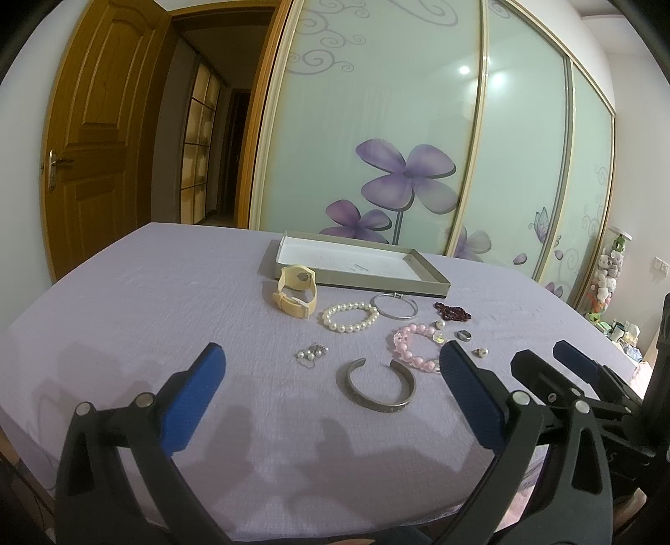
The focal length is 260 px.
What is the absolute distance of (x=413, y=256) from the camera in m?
0.571

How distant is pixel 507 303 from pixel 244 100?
4.121 metres

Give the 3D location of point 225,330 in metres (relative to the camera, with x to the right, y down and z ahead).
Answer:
(-0.116, 0.061, 0.253)

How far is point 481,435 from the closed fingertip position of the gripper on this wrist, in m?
0.086

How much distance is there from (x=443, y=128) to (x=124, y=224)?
6.005 feet

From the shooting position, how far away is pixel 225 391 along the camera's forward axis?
0.598 ft

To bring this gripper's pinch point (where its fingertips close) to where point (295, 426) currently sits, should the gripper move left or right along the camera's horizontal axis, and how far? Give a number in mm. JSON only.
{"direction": "left", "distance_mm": 29}

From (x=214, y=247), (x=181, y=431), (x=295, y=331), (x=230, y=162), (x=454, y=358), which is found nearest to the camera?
(x=181, y=431)

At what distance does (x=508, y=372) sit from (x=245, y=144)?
36.74 inches

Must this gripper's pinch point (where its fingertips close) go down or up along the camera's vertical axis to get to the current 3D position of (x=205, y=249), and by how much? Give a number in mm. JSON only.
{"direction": "up", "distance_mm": 79}

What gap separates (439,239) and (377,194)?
348 mm

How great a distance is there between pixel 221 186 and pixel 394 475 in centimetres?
402.6

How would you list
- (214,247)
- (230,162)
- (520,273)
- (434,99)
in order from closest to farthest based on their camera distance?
(214,247), (520,273), (434,99), (230,162)

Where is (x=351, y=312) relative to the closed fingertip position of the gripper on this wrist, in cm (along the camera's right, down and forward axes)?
(2.2, 1.6, 20.4)

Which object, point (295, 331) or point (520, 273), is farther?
point (520, 273)

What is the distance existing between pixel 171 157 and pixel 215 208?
1629 mm

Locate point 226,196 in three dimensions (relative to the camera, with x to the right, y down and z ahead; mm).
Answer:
(-1649, -1176, 3569)

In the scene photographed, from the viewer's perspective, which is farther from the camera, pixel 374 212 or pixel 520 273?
pixel 374 212

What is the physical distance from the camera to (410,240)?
40.32 inches

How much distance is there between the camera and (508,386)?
0.228m

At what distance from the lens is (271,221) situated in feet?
3.019

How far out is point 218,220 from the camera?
3.285 metres

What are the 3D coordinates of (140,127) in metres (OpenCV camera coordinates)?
(-1.257, -0.950, 1.109)

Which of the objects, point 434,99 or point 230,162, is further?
point 230,162

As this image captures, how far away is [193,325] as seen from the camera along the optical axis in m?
0.246

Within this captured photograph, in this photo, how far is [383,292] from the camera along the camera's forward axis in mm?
406

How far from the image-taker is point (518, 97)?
0.788 metres
